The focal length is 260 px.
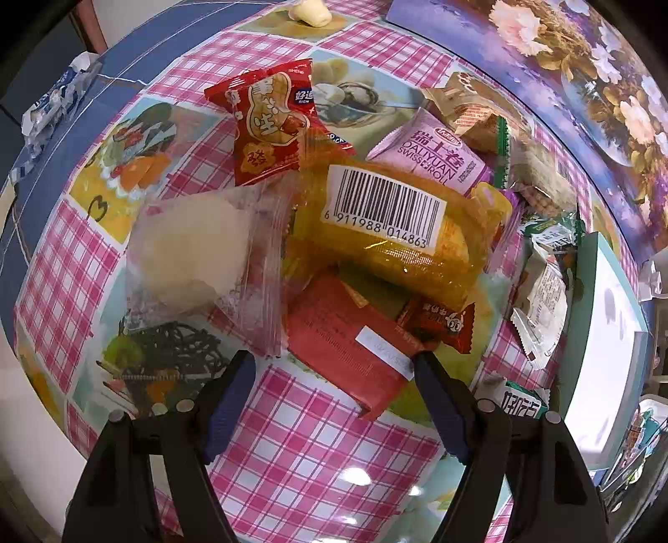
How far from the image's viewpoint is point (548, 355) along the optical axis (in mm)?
135

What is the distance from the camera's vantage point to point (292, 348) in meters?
0.130

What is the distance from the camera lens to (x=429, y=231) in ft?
0.324

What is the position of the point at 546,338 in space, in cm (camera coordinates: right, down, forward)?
(15.2, 3.7, 13.3)

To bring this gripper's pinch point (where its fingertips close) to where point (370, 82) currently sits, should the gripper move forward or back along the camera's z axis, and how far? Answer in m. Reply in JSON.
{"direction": "forward", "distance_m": 0.035}

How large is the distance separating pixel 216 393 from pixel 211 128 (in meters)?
0.172

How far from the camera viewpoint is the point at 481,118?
5.09 inches

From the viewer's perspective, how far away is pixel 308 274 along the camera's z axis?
0.418 feet

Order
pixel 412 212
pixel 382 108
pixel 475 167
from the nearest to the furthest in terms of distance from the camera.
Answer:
1. pixel 412 212
2. pixel 475 167
3. pixel 382 108

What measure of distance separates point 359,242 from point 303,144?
50mm

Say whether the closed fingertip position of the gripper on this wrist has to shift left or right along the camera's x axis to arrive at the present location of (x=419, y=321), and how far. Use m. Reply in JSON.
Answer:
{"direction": "right", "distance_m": 0.048}

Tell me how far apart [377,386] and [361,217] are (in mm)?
87

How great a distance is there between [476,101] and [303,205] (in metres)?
0.151

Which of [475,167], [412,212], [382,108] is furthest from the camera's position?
[382,108]

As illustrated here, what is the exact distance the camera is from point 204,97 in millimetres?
147

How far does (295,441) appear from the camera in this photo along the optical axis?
125 mm

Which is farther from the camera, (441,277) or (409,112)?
(409,112)

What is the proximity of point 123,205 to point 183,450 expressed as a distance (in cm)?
16.9

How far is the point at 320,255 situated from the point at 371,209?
0.110 feet

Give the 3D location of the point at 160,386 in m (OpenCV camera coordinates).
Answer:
(-0.103, 0.059, 0.119)

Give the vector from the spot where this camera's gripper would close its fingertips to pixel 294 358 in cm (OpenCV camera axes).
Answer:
(-2.0, 0.3, 0.2)

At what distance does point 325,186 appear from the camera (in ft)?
0.321

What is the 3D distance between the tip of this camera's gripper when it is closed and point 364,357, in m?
0.017

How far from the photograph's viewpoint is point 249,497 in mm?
113

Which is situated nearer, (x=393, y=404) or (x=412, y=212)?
(x=412, y=212)

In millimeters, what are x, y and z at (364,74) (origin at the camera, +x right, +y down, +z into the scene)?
(28, -186, 166)

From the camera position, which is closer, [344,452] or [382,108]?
[344,452]
